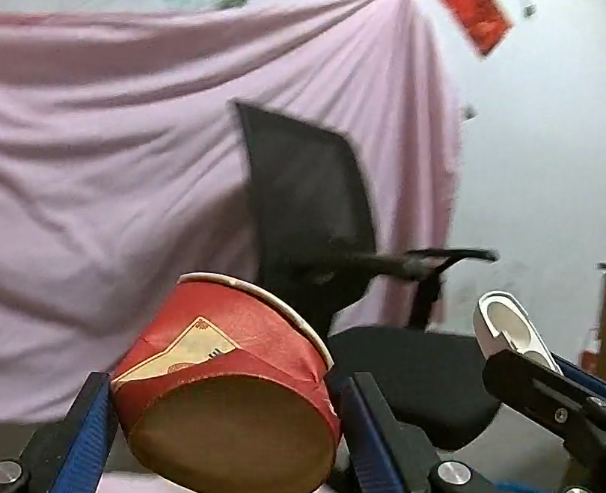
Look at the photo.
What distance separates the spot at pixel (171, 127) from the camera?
approx. 1066 mm
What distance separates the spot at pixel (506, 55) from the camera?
approx. 1643 mm
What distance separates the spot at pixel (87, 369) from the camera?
approx. 982 mm
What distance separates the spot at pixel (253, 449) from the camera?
approx. 95 mm
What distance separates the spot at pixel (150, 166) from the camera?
approx. 1052 mm
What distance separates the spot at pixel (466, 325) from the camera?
approx. 1596 mm
